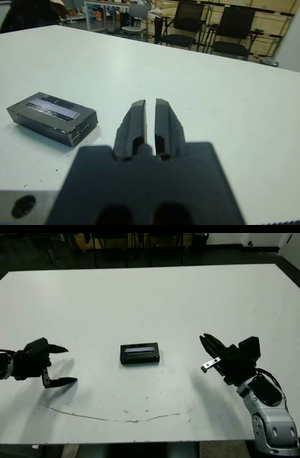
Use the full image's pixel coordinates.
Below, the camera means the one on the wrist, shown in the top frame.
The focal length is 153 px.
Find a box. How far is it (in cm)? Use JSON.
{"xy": [56, 127], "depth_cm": 19.8}
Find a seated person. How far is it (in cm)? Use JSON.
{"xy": [31, 5], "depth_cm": 175.7}
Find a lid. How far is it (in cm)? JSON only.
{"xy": [51, 106], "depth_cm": 23.0}
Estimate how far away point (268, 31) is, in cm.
214.0
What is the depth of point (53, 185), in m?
0.159
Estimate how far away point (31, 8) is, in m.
1.773
